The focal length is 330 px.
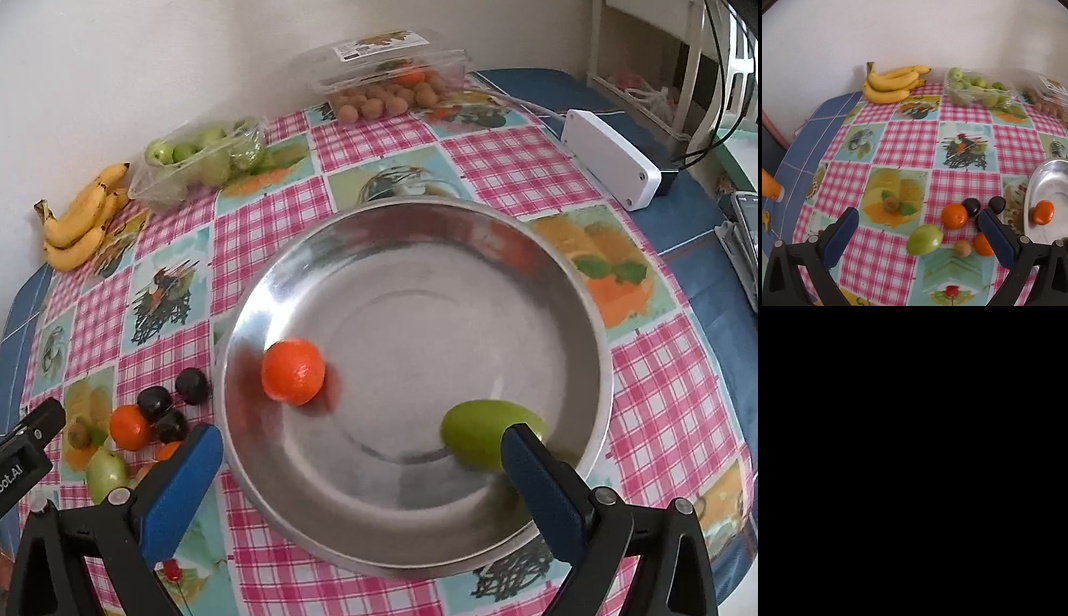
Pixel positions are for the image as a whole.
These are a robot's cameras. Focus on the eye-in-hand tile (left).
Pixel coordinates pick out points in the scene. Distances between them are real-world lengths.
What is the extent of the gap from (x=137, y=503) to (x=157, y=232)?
1.198 ft

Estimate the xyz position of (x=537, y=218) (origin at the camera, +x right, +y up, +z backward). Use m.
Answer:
(0.128, 0.074, -0.239)

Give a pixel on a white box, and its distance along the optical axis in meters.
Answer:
[612,158], 0.226 meters

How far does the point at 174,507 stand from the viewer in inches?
2.46

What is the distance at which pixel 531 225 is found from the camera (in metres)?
0.236

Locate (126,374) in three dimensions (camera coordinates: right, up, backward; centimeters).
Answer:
(-23.4, -5.8, -23.5)

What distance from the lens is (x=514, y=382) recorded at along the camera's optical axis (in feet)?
0.595

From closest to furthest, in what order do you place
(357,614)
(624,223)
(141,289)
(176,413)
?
1. (357,614)
2. (176,413)
3. (624,223)
4. (141,289)

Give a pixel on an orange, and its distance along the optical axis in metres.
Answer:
(293, 372), 0.174 metres

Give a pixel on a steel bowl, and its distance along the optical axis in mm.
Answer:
(442, 332), 206 mm

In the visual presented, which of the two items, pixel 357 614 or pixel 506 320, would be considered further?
pixel 506 320

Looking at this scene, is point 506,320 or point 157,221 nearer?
point 506,320

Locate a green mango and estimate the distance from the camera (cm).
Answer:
(490, 434), 14.2 cm

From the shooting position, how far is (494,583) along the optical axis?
0.124 m

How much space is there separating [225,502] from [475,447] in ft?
0.525

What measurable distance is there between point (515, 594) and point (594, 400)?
0.115 m

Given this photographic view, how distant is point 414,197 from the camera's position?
224 mm

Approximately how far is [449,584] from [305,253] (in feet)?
0.748

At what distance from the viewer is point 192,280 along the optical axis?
27.1 centimetres

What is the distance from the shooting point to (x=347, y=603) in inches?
5.11

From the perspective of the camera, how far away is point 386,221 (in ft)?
0.756
